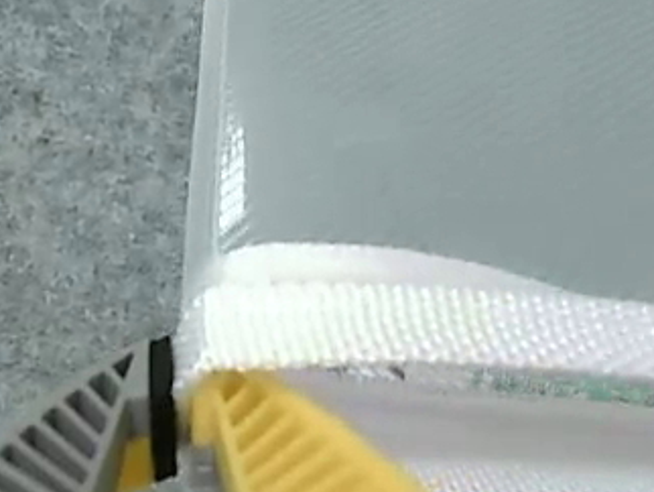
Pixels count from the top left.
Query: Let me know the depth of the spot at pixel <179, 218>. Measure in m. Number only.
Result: 0.238
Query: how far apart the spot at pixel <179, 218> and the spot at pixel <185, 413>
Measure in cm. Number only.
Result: 14.0
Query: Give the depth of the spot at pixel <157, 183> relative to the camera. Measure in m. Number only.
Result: 0.237
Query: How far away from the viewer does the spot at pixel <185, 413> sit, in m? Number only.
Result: 0.102
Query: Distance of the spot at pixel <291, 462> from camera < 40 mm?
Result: No.
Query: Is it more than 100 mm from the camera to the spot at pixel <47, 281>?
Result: Yes.
